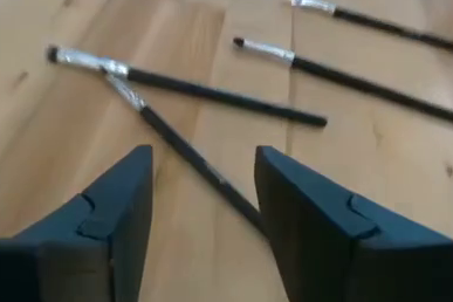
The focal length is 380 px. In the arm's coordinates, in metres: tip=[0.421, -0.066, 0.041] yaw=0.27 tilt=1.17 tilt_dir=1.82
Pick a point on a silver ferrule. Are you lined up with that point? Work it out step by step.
Silver ferrule: at (71, 57)
Going straight down, the gripper lands at: (192, 247)
Gap right in the image ≈ -0.064 m
Gap up in the image ≈ 0.104 m
Image right, in the arm's axes = (cos(yaw), sin(yaw)) = (cos(0.27), sin(0.27)) = (0.964, 0.267)
Image up, in the arm's axes = (-sin(yaw), cos(yaw)) = (-0.267, 0.964)
Move = gap right × image right + gap up × image up = -0.064 × (0.964, 0.267) + 0.104 × (-0.267, 0.964) = (-0.089, 0.083) m
Goal = tip + move = (0.421, -0.066) + (-0.089, 0.083) = (0.332, 0.017) m
Length of the move = √((-0.089)² + 0.083²) = 0.122 m
Lined up (within 0.02 m)? 0.122 ≥ 0.02, so no
